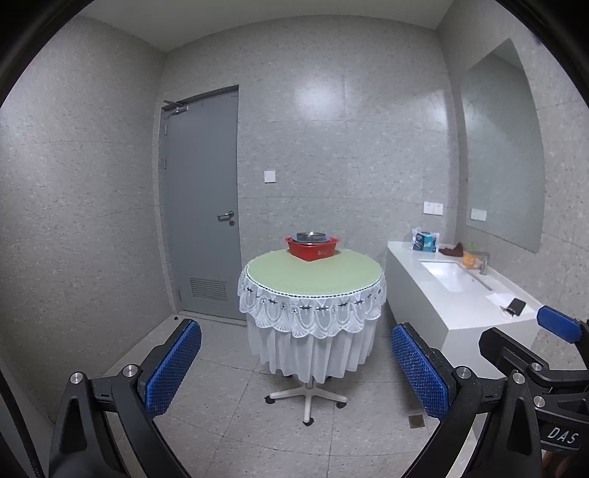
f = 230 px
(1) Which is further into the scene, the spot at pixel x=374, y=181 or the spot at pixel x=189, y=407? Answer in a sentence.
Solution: The spot at pixel x=374, y=181 is the more distant one.
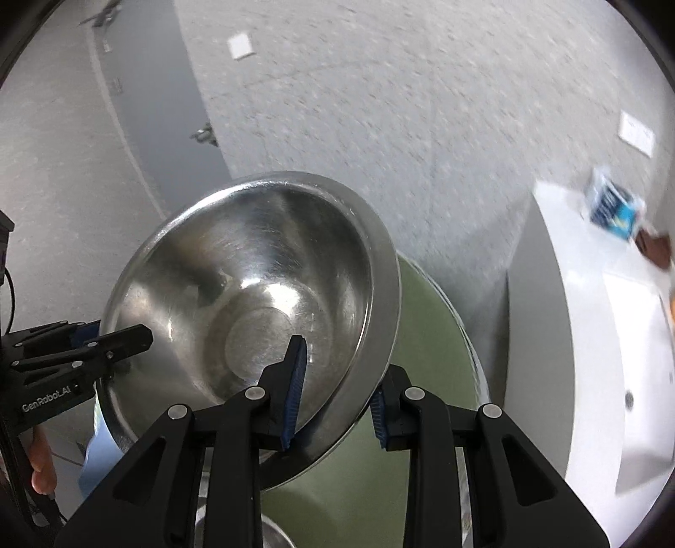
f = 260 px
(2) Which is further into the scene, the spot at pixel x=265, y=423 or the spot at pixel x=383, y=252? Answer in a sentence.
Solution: The spot at pixel x=383, y=252 is the more distant one.
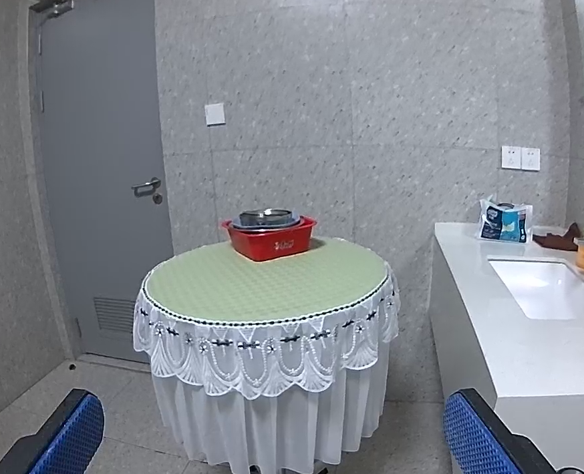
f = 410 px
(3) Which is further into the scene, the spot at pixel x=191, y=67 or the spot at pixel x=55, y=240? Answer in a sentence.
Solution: The spot at pixel x=55, y=240 is the more distant one.
